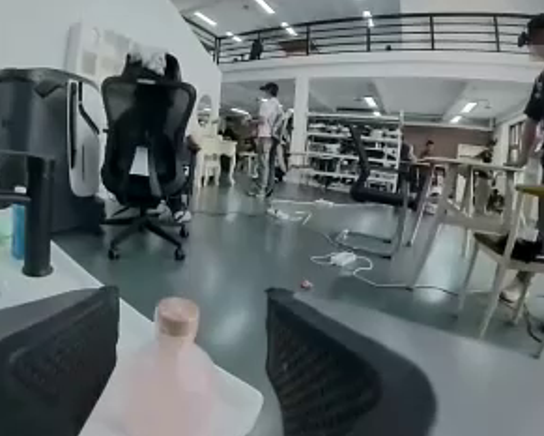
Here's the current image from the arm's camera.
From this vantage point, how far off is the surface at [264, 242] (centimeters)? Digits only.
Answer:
228.1
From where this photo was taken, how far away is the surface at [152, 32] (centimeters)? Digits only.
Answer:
286.4
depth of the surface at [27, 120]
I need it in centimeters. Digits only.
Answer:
110.8
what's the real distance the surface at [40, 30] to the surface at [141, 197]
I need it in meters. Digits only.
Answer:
2.087
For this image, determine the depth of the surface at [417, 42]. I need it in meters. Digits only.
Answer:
4.888
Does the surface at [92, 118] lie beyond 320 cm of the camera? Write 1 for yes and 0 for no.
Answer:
0
